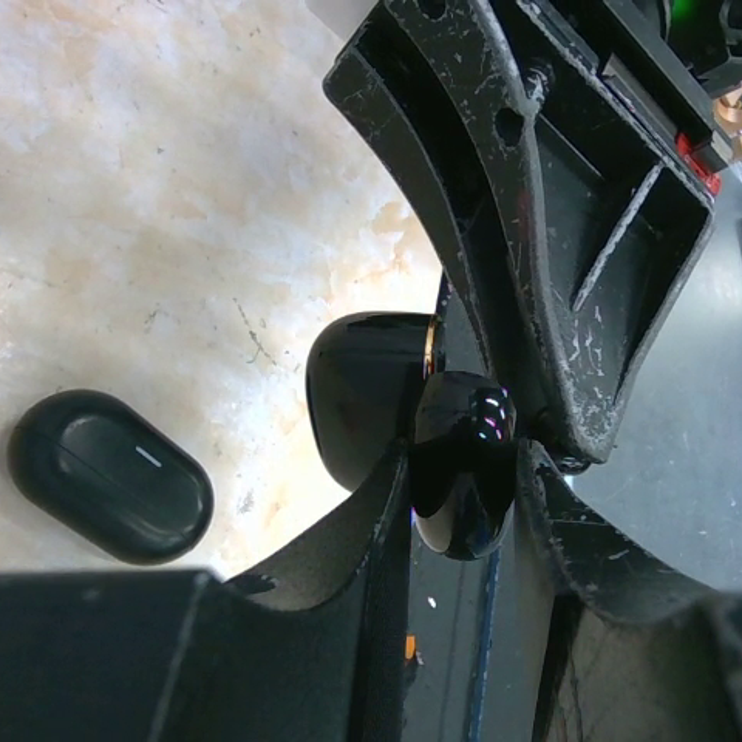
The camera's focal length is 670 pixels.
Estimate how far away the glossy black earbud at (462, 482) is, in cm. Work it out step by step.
True size ≈ 3.8 cm
Opposite edges: (462, 373), (462, 558)
Size in pixels = 558 - 373 = 185 px
Depth = focal length × true size / size in pixels = 670 × 3.8 / 185 = 13.8 cm
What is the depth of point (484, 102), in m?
0.157
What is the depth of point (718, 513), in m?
0.574
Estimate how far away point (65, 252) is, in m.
0.229
